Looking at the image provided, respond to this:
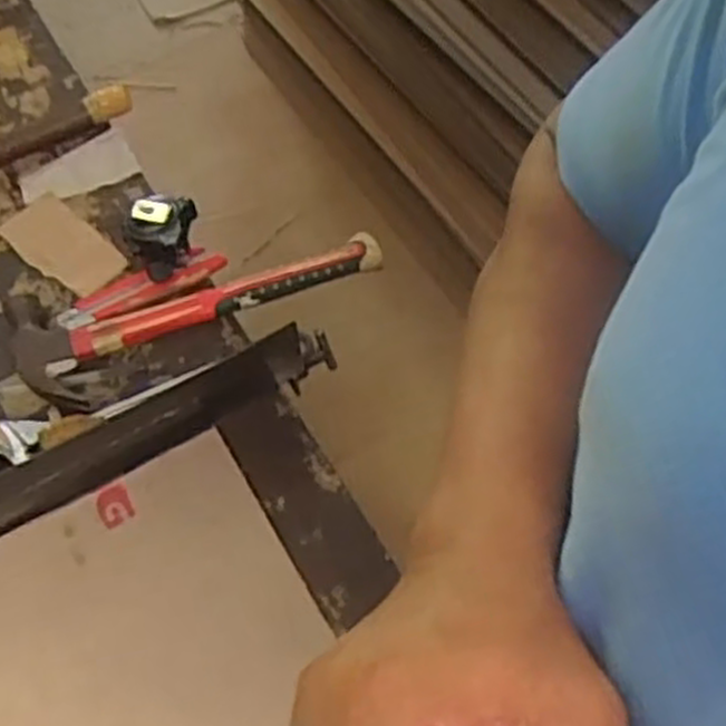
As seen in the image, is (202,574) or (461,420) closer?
(461,420)

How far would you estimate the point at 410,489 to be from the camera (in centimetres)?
167.8

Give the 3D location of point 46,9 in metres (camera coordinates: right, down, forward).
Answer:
(-0.789, -0.881, 2.228)

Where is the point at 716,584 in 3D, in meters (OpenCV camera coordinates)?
(0.096, 0.060, 0.239)

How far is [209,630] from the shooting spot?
67.4 cm

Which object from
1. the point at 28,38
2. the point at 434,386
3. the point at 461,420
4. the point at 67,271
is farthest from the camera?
the point at 434,386

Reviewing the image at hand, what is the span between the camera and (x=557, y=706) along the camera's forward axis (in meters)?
0.282

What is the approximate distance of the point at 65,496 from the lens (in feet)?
2.353

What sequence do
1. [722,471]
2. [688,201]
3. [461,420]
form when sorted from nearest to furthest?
[722,471] → [688,201] → [461,420]

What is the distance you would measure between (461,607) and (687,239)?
0.143 meters

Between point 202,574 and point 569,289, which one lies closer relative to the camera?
point 569,289

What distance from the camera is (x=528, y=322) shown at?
0.420 metres

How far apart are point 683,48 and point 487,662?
24.1cm

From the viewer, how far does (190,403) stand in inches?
27.66

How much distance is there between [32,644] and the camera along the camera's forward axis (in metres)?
0.663

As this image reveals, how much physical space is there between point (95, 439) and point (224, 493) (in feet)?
0.348

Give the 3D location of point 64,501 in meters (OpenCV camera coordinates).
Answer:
(-0.238, 0.110, 0.721)

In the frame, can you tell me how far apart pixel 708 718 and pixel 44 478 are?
545mm

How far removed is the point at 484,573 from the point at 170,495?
432 mm

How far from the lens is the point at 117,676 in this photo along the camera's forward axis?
660 mm

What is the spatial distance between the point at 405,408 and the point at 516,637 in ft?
4.824

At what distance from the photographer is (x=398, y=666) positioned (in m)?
0.283

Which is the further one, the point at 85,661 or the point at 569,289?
the point at 85,661
